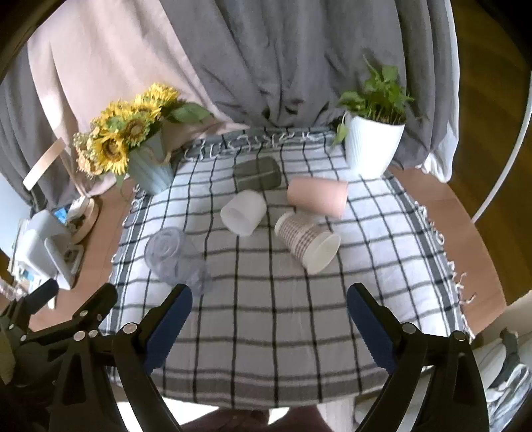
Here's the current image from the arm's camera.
**Question:** Counting pixel rows from the top of the image, which of the white frosted cup @ (x=243, y=213) or the white potted plant has the higher row index?
**Answer:** the white frosted cup

**Question:** If this photo were rotated a quarter turn anticlockwise, which part would the white potted plant end up in, top or bottom?
**Answer:** top

**Question:** Could the gripper sweep through the whole right half of the photo and hit the white potted plant?
**Answer:** yes

